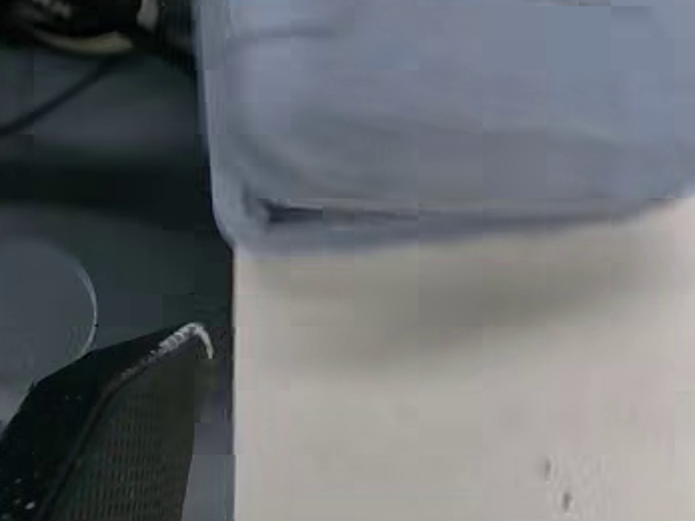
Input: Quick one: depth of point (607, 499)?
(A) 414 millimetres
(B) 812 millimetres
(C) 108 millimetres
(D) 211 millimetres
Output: D
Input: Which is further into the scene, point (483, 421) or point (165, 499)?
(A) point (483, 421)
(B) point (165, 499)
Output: A
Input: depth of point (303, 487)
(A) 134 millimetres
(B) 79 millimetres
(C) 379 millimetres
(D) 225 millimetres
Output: D
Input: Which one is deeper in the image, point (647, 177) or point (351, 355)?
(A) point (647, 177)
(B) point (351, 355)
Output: B
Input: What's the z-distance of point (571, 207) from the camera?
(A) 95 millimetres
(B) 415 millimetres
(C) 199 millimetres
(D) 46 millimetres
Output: C
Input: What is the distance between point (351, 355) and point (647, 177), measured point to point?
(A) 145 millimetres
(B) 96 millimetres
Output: B
